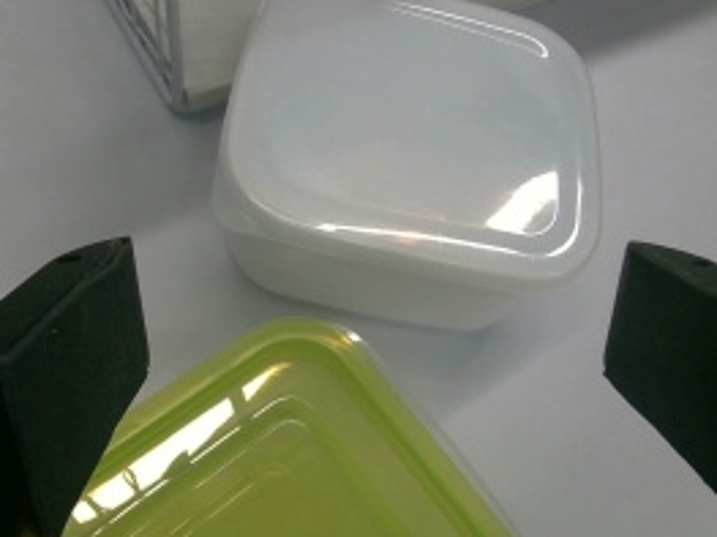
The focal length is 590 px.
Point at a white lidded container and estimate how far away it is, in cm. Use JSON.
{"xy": [415, 137], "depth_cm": 19.0}
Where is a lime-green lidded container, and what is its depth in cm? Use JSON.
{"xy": [306, 505], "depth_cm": 19.7}
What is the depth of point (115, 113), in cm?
24.6
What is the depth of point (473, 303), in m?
0.202
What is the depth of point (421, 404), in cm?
21.9
